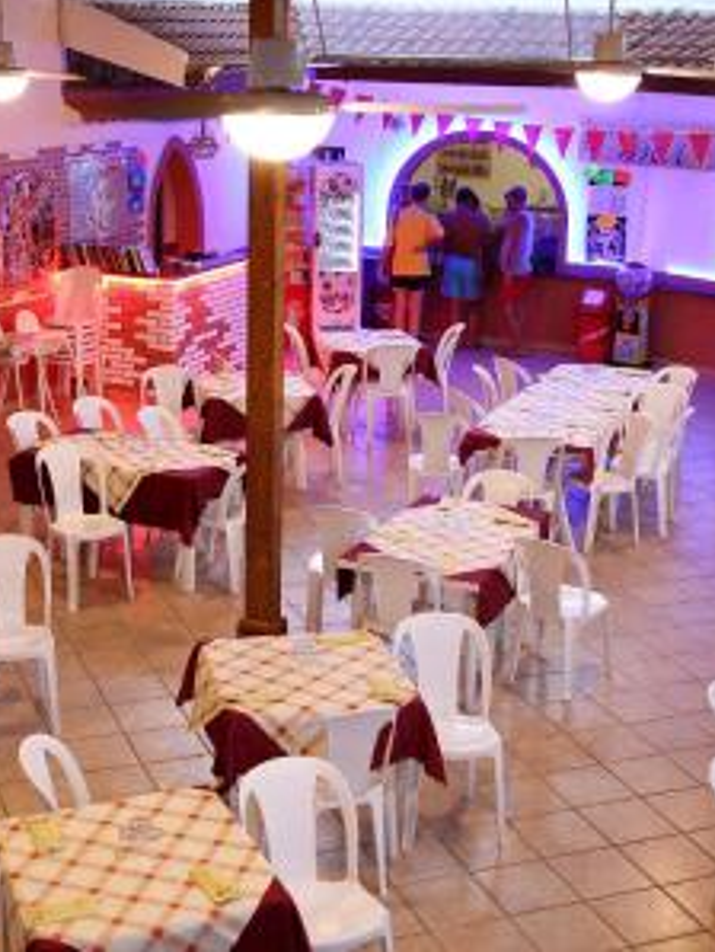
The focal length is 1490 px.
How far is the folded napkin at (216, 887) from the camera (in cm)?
513.3
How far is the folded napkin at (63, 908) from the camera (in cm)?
495.3
